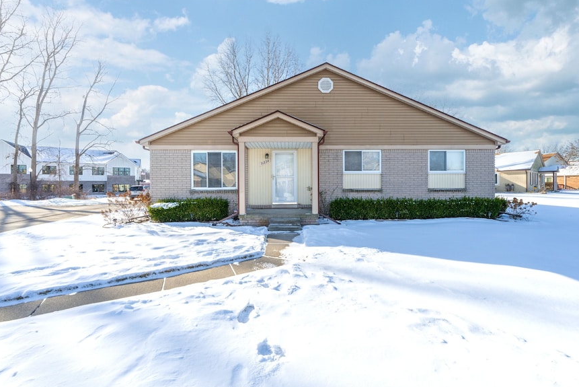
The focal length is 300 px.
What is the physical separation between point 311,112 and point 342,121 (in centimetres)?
136

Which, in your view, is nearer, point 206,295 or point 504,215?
point 206,295

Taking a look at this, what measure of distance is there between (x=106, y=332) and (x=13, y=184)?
98.3 feet

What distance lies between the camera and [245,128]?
1046 cm

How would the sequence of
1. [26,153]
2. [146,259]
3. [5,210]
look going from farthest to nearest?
1. [26,153]
2. [5,210]
3. [146,259]

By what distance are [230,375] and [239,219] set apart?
8248 millimetres

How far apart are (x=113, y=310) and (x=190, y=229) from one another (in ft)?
19.7

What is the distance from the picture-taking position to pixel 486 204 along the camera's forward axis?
437 inches

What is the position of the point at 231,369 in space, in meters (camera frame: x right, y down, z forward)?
(-0.48, 1.50, 2.59)

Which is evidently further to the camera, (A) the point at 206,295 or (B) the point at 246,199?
(B) the point at 246,199

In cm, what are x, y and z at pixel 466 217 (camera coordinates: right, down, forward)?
(685, 93, 1111)

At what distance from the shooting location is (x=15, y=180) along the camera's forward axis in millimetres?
25944

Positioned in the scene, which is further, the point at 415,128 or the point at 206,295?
the point at 415,128

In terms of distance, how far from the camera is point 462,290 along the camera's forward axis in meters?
4.11

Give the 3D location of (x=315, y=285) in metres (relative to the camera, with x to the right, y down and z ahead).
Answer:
(0.39, 1.36, 4.45)

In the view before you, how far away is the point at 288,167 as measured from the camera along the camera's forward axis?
40.2ft

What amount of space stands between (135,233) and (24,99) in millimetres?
27747

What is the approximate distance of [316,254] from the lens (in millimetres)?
6379

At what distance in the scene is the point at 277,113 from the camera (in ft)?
34.3

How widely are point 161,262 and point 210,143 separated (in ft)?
23.5

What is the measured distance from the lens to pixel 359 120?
12069 mm

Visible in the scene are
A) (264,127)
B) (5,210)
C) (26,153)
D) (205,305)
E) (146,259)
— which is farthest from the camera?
(26,153)

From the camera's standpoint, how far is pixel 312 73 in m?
12.2
